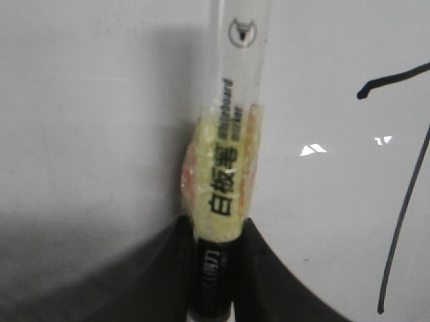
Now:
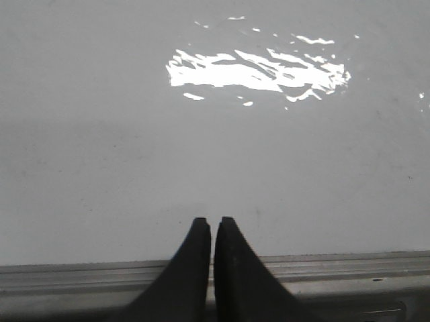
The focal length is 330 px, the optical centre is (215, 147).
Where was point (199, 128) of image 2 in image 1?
out of view
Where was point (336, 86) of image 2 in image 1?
out of view
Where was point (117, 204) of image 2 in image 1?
out of view
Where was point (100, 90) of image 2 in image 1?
out of view
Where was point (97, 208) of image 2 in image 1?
out of view
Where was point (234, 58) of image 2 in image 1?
out of view
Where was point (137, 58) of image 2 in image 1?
out of view
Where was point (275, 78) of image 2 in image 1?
out of view
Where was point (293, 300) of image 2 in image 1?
on the gripper
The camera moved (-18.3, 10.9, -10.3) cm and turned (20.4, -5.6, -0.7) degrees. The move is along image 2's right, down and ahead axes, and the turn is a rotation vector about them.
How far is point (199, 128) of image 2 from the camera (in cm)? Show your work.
Same point in image 1: out of view, so can't triangulate
Depth by eye ≈ 17.2 cm
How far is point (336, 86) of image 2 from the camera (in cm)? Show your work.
Same point in image 1: out of view, so can't triangulate
Depth by eye ≈ 18.8 cm
